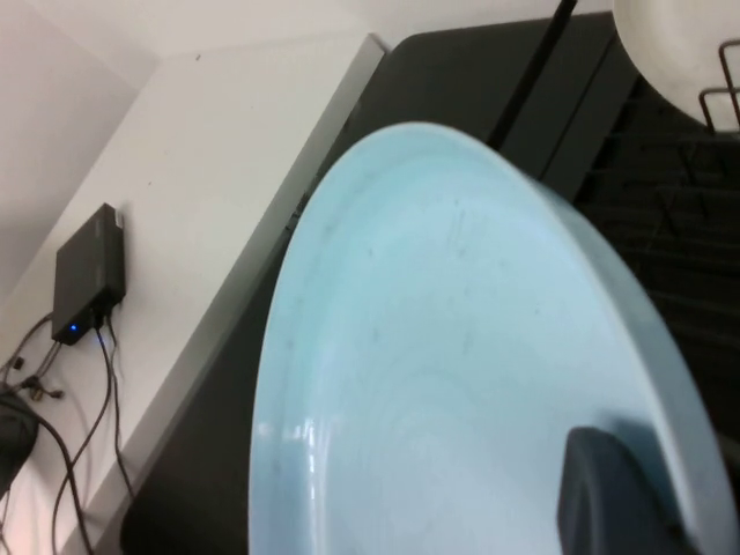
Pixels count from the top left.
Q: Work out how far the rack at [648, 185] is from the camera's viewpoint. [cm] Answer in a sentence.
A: I'd say 46.6 centimetres.
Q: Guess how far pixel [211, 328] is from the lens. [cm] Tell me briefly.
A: About 78.2 centimetres.
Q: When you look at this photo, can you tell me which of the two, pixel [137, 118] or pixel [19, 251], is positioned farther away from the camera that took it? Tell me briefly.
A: pixel [19, 251]
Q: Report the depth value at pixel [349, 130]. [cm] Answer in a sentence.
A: I'd say 74.2 centimetres.
